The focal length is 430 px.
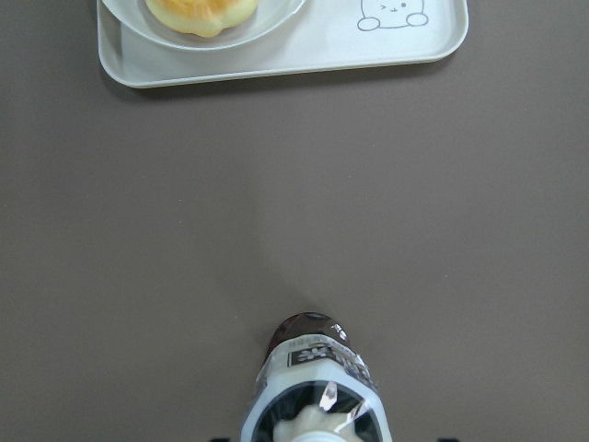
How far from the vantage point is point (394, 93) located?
35.8 cm

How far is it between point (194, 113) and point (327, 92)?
0.372 ft

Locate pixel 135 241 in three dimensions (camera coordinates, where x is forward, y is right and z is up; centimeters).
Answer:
(35.2, -13.2, -1.8)

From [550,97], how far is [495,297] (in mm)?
174

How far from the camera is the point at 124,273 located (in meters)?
0.349

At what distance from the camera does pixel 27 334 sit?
1.137 feet

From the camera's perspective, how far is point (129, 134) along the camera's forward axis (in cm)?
36.0

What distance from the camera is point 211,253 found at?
0.349 metres

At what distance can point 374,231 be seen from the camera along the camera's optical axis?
13.70 inches

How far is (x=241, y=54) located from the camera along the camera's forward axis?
0.361 metres

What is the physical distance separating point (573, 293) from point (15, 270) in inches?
17.94

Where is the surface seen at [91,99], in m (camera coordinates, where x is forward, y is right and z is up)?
(0.363, -0.174, 0.102)

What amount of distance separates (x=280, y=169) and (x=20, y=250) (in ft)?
0.742

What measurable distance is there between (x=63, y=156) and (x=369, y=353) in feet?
0.991

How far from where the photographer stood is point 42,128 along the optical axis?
36.2 centimetres

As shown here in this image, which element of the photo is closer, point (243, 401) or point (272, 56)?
point (243, 401)

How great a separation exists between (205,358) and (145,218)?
12.4cm

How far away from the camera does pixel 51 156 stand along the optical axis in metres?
0.360

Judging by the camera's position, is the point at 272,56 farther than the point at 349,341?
Yes

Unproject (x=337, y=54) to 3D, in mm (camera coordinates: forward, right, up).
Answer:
(360, 35, 139)
